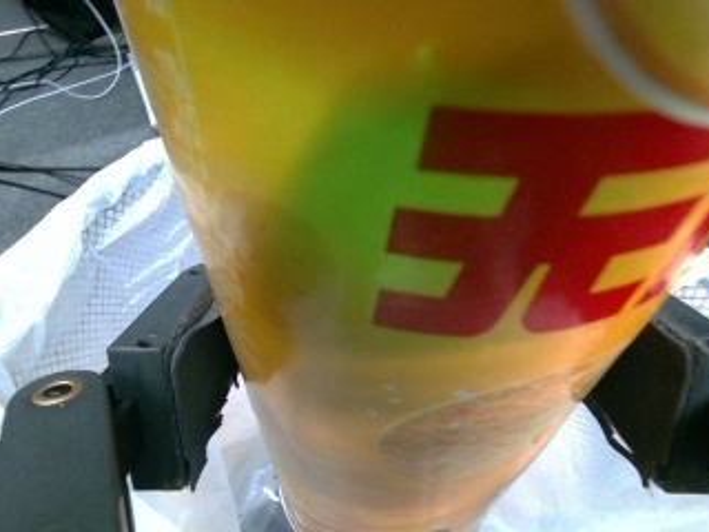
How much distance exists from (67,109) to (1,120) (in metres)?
0.21

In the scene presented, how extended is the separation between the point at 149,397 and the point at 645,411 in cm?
7.7

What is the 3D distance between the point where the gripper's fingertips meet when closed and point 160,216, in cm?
11.7

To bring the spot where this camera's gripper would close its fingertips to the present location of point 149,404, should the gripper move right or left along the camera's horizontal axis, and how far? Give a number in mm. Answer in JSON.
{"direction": "left", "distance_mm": 41}

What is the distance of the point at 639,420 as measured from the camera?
0.257ft

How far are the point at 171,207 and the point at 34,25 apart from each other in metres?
2.18

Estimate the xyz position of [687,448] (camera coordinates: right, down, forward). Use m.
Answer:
(0.050, 0.028, 0.071)

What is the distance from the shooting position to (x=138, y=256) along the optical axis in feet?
0.61

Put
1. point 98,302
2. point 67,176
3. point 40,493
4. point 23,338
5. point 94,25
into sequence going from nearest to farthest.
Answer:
point 40,493
point 23,338
point 98,302
point 67,176
point 94,25

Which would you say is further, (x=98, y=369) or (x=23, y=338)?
(x=98, y=369)

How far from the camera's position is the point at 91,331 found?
0.17 metres

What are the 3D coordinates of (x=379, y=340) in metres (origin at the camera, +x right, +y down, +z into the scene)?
(0.003, 0.008, 0.050)

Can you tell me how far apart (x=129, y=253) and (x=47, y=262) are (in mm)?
33

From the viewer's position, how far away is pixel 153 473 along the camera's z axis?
0.239 ft

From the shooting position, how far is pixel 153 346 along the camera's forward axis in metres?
0.07

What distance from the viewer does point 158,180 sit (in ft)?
0.60

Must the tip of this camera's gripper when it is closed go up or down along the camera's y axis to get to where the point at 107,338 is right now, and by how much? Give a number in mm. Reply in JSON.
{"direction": "down", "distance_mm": 19}

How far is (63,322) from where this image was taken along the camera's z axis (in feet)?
0.50

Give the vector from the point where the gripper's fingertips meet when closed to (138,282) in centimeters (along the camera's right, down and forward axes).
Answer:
(-9.7, -0.1, 7.8)

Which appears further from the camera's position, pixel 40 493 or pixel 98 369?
pixel 98 369

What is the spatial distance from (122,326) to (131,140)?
5.215ft

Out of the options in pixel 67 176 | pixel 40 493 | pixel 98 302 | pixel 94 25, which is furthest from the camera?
pixel 94 25

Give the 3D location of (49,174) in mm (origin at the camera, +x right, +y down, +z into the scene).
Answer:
(-926, -279, 1466)

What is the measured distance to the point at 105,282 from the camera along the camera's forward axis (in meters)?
0.17

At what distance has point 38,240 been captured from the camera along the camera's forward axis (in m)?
0.15

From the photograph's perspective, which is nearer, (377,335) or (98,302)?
(377,335)

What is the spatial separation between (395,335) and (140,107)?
6.192 feet
